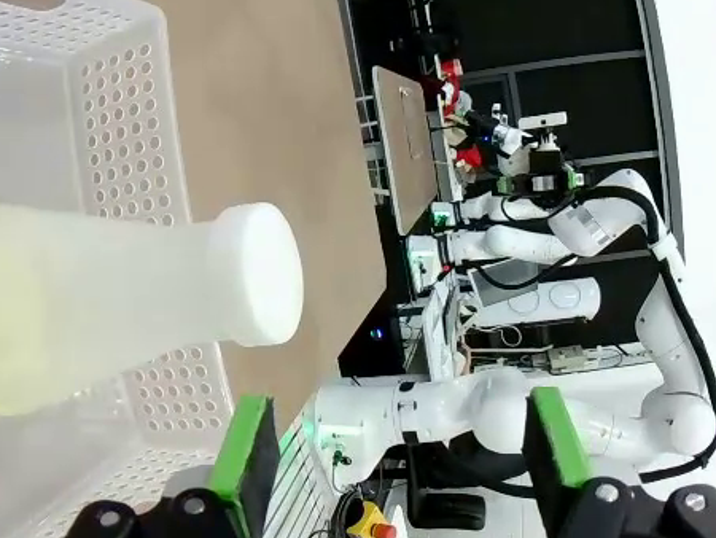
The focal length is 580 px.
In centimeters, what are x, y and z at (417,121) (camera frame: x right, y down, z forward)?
(27.0, -67.8, 258.8)

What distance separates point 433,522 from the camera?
245.2 cm

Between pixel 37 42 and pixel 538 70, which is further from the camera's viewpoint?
pixel 538 70

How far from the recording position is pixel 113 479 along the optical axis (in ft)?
1.071

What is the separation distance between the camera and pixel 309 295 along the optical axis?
2.389ft

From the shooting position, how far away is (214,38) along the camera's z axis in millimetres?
540

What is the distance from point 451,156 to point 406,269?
207.6 centimetres

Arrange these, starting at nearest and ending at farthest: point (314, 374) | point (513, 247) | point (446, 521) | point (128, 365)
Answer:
point (128, 365)
point (314, 374)
point (513, 247)
point (446, 521)

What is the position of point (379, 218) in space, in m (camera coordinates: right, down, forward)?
(0.076, -0.180, 2.067)

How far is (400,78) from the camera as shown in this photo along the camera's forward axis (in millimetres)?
2263

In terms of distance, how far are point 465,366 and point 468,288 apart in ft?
1.507

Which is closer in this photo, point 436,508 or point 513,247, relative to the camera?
point 513,247

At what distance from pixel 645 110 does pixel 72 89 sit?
15.548ft

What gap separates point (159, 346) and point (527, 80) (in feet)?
15.323

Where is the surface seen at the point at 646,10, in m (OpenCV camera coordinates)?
(2.237, -2.039, 3.808)

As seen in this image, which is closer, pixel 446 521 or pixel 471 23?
pixel 446 521

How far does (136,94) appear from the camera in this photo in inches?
12.92

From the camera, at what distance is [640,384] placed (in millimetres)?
4322

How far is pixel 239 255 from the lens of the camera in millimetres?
189

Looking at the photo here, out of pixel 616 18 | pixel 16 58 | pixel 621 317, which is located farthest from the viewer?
pixel 621 317

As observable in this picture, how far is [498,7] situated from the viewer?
4255mm

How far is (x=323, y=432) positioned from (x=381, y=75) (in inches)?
53.45

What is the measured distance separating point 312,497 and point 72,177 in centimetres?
79.6
